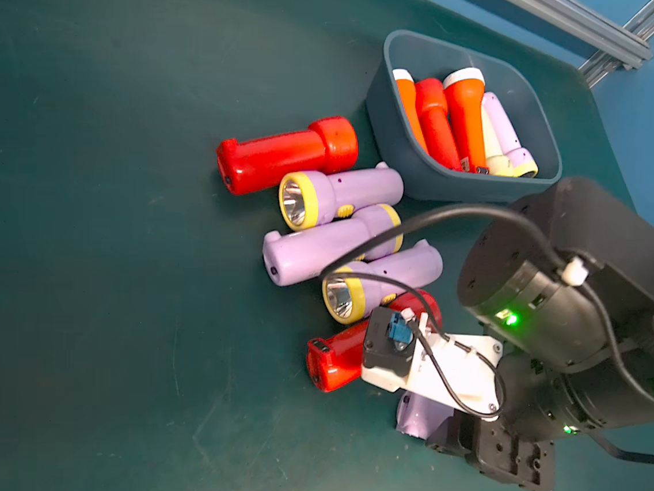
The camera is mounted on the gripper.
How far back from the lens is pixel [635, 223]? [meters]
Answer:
0.140 m
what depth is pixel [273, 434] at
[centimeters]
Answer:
27.5 cm
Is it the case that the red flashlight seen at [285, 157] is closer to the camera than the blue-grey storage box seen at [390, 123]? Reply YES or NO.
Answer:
YES
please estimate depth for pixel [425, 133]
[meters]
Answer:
0.435 m
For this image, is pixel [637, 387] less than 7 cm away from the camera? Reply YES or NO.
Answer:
NO
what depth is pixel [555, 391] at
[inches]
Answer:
7.5 in
